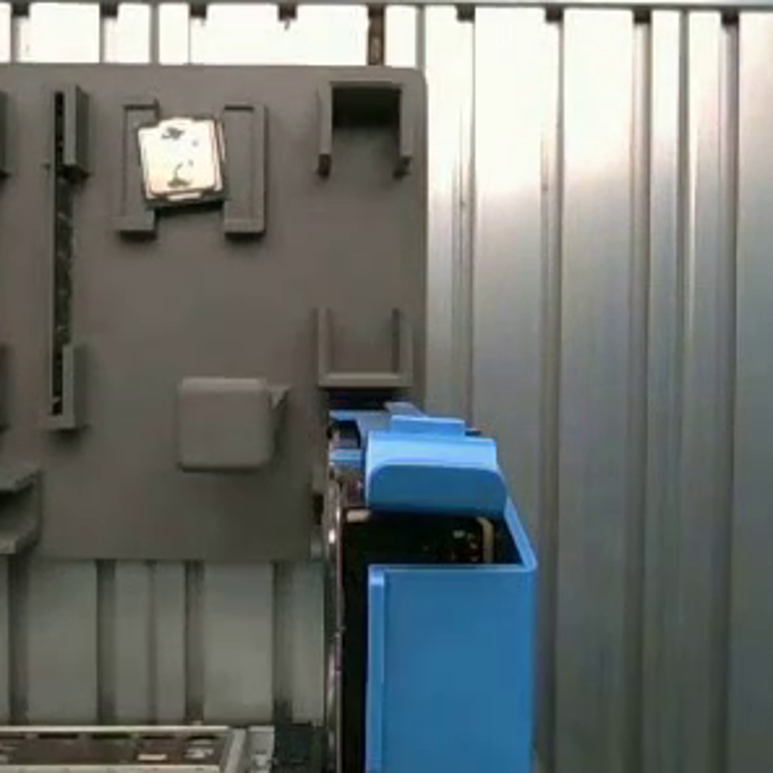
Operator: From this photo, how wide is the small silver chip at (178, 147)?
A. 0.050 m
B. 0.036 m
Robot: B. 0.036 m
